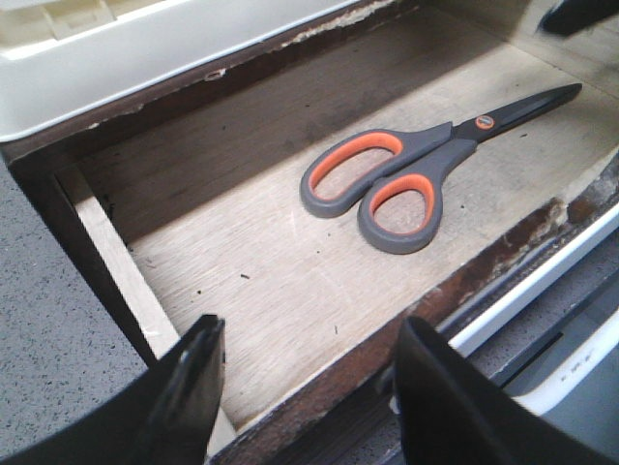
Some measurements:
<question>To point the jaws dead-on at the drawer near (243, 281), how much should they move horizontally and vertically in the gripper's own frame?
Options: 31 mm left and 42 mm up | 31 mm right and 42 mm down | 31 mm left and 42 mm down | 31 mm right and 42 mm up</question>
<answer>31 mm left and 42 mm down</answer>
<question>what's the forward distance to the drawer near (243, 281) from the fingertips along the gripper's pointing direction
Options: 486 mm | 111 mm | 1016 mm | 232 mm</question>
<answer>111 mm</answer>
